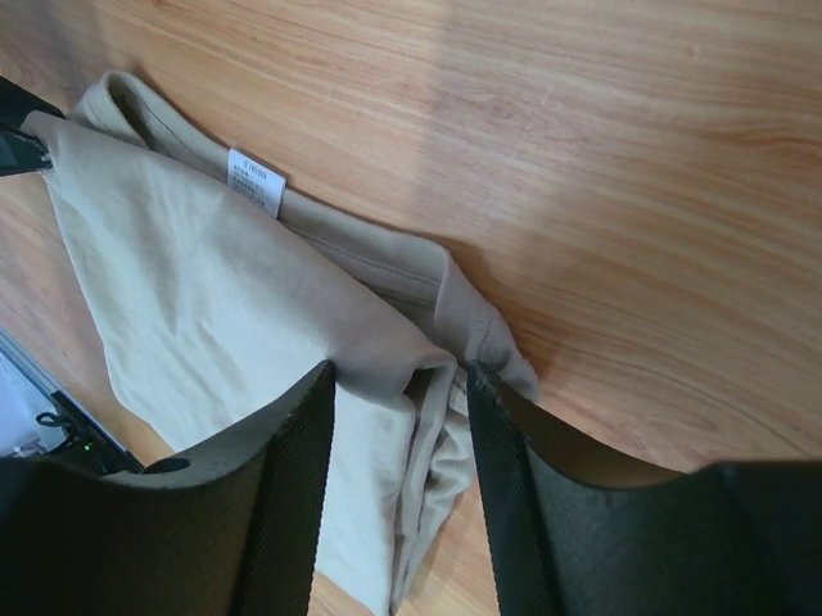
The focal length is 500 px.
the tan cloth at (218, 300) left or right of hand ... Left.
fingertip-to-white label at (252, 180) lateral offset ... Left: 57 millimeters.
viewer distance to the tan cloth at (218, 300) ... 190 millimeters.
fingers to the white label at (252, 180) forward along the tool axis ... 78 millimeters.
